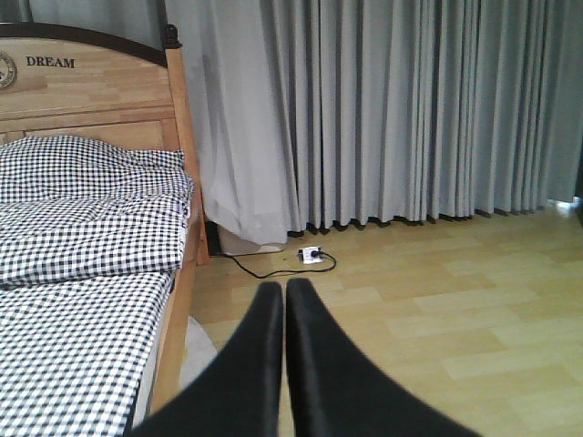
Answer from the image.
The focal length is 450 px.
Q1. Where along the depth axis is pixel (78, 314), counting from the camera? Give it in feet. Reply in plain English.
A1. About 3.3 ft.

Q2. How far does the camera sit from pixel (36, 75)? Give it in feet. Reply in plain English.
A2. It's 6.2 ft away.

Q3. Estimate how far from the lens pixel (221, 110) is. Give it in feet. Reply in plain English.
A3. Approximately 6.9 ft.

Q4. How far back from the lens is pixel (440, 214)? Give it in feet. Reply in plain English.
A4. About 8.6 ft.

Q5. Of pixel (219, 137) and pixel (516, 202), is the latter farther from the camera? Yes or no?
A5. yes

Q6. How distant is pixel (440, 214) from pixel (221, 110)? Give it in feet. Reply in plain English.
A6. About 4.6 ft, straight-line.

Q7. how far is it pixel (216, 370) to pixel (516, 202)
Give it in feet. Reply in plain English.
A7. It comes to 9.3 ft.

